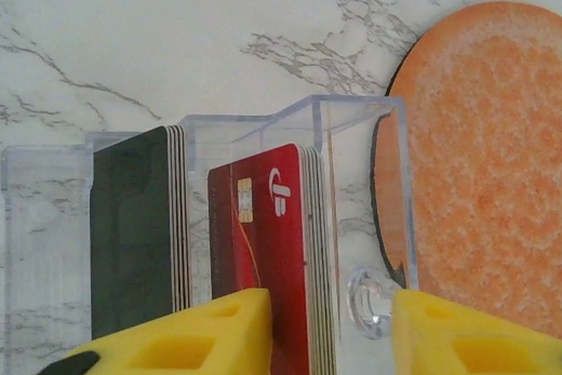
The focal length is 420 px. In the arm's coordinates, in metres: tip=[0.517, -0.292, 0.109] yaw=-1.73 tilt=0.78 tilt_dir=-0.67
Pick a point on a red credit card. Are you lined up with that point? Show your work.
Red credit card: at (256, 191)
Where the gripper would land if lowered vertically: (332, 311)
Error right in the image ~ -0.014 m
Error up in the image ~ 0.028 m
Image right, in the arm's axes = (cos(yaw), sin(yaw)) = (cos(-1.73), sin(-1.73)) = (-0.159, -0.987)
Image up, in the arm's axes = (-sin(yaw), cos(yaw)) = (0.987, -0.159)
Move = error right * image right + error up * image up = -0.014 * (-0.159, -0.987) + 0.028 * (0.987, -0.159) = (0.030, 0.009) m
New position = tip + move = (0.517, -0.292) + (0.030, 0.009) = (0.547, -0.283) m
Length of the move = sqrt(0.030**2 + 0.009**2) = 0.031 m
Lined up (within 0.02 m)? 0.031 >= 0.02, so no
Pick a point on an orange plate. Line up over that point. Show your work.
Orange plate: at (532, 175)
Where the gripper would land if lowered vertically: (332, 311)
Error right in the image ~ 0.166 m
Error up in the image ~ 0.053 m
Image right, in the arm's axes = (cos(yaw), sin(yaw)) = (cos(-1.73), sin(-1.73)) = (-0.159, -0.987)
Image up, in the arm's axes = (-sin(yaw), cos(yaw)) = (0.987, -0.159)
Move = error right * image right + error up * image up = 0.166 * (-0.159, -0.987) + 0.053 * (0.987, -0.159) = (0.026, -0.172) m
New position = tip + move = (0.517, -0.292) + (0.026, -0.172) = (0.543, -0.464) m
Length of the move = sqrt(0.026**2 + (-0.172)**2) = 0.174 m
Lined up before moving (within 0.02 m)? 0.174 >= 0.02, so no
